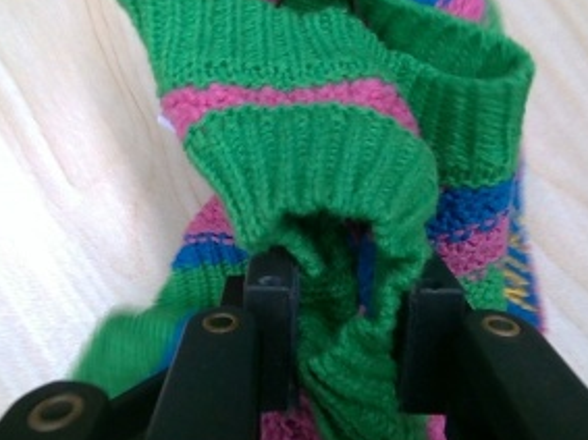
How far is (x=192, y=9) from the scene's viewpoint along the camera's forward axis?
8.9 centimetres

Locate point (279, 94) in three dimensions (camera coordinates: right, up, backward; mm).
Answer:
(-3, 24, -86)

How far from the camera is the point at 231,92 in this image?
8.5 cm

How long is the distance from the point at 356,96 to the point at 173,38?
38mm

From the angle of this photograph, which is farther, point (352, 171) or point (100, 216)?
point (100, 216)

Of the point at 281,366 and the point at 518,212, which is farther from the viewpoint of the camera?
the point at 518,212

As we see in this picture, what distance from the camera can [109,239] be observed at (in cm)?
13.6

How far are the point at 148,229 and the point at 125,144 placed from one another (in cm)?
2.8

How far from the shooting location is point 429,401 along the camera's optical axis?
7.7cm

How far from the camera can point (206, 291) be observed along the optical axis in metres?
0.10

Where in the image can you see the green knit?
(352,312)

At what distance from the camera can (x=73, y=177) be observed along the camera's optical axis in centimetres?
13.7

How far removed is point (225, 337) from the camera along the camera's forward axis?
6.7 cm

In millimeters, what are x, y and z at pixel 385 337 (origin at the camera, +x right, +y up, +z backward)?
(16, -20, -78)

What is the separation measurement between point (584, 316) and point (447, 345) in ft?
0.32

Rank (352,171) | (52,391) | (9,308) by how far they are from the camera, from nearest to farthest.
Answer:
1. (52,391)
2. (352,171)
3. (9,308)

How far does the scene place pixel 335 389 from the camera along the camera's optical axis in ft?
0.26
